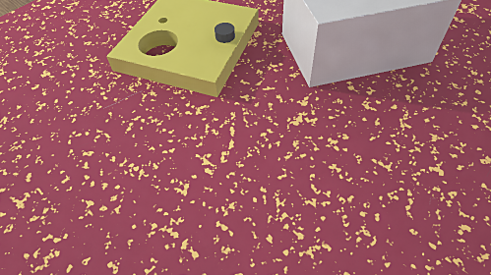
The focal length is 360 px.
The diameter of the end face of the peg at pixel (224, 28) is 0.7 inches.
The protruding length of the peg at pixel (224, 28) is 0.3 inches.
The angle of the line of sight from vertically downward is 36°.
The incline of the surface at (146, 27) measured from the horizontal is 0°.
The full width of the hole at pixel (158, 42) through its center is 1.4 inches.
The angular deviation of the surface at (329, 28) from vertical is 0°.
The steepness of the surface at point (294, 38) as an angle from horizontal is 90°.
